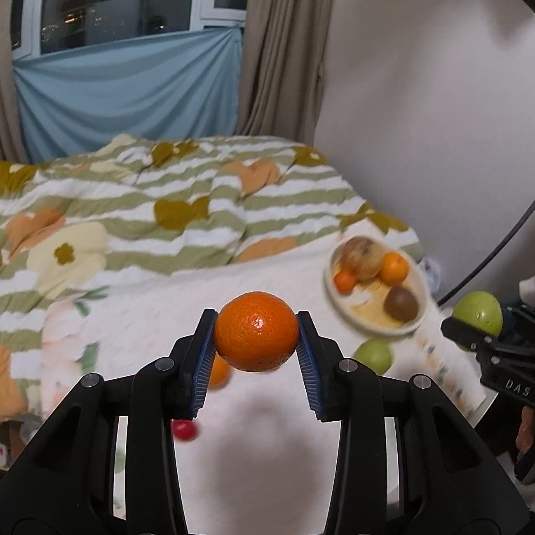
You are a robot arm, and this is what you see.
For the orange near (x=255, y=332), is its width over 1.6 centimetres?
yes
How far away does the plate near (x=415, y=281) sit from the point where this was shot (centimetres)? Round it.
40 centimetres
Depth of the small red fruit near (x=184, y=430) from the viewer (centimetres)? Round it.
21 centimetres
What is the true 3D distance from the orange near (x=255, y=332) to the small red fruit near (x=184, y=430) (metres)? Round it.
0.21 metres
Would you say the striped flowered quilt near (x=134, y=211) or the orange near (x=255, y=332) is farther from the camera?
the striped flowered quilt
